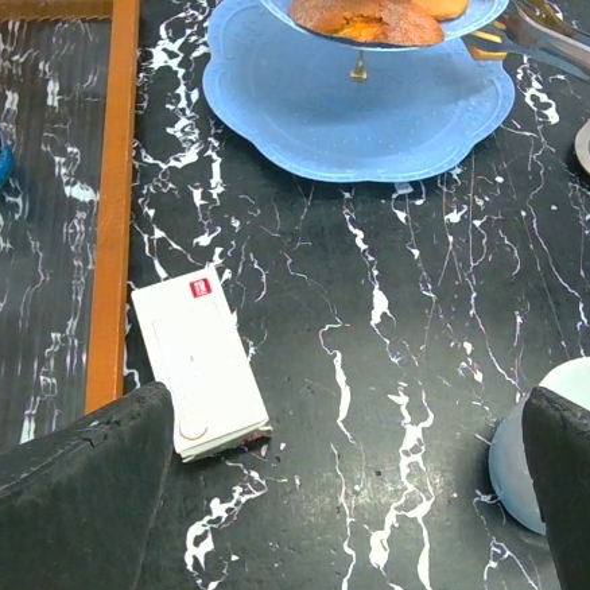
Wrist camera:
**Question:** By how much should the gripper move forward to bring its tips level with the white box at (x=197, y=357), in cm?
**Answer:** 12.9 cm

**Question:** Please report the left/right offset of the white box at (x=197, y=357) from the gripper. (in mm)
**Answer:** left by 93 mm

